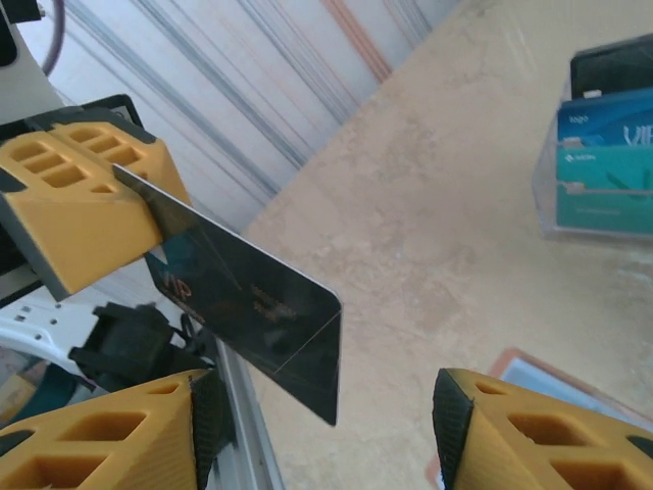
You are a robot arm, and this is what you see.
Who's closer to the camera, the spot at pixel (x=295, y=375) or the spot at pixel (x=322, y=145)?
a. the spot at pixel (x=322, y=145)
b. the spot at pixel (x=295, y=375)
b
Under 0.22 meters from the camera, the dark credit card at (x=255, y=302)?
a. Yes
b. No
a
Work out how far the spot at pixel (x=147, y=413) is from the camera's viewpoint.
a. 0.071 meters
b. 0.039 meters
a
Please report the distance between the lens and the spot at pixel (x=584, y=194).
a. 0.280 meters
b. 0.547 meters
c. 0.144 meters
a
I'd like to know which is nearer the camera: the spot at pixel (x=357, y=305) or the spot at pixel (x=569, y=346).
a. the spot at pixel (x=569, y=346)
b. the spot at pixel (x=357, y=305)
a
Depth of the spot at pixel (x=391, y=456) from the viewer?
a. 0.293 meters
b. 0.061 meters
c. 0.134 meters
d. 0.640 meters
a
